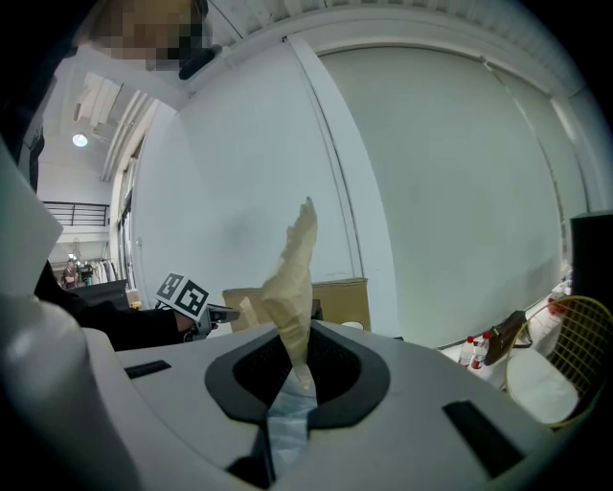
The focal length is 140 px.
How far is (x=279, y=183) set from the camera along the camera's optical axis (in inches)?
20.67

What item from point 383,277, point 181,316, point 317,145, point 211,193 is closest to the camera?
point 181,316

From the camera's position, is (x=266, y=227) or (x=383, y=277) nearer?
(x=383, y=277)

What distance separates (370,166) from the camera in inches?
15.91

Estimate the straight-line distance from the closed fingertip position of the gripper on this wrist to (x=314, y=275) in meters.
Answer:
0.389

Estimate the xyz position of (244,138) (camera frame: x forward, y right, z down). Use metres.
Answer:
(0.567, -0.296, -0.515)

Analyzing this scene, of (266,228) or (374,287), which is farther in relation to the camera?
(266,228)

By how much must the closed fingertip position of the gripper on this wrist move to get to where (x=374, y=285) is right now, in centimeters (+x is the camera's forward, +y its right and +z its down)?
(30.3, 21.2, 6.6)

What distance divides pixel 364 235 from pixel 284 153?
434 millimetres

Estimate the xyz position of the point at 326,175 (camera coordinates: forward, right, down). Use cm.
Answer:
(47.3, 6.8, -24.5)

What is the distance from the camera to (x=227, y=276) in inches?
24.14

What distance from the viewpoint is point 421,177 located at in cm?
45.1

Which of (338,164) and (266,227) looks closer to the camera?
(338,164)

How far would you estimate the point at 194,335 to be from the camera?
219 millimetres

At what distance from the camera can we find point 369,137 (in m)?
0.507

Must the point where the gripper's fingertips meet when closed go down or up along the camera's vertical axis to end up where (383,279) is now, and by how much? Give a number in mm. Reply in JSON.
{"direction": "down", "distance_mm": 48}

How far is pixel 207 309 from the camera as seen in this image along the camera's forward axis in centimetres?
24.2

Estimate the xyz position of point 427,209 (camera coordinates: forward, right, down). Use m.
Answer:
(0.454, 0.467, -0.141)

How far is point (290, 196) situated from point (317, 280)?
318mm

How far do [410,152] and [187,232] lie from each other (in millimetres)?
1186

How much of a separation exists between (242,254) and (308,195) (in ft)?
1.192

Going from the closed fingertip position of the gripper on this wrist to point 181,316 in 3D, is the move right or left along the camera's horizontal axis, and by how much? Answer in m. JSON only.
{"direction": "left", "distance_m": 0.222}

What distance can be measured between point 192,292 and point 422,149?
2.892ft

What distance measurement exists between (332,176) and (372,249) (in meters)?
0.276

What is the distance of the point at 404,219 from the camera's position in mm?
488

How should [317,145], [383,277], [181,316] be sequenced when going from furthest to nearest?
[317,145]
[383,277]
[181,316]

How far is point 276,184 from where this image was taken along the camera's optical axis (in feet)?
1.734
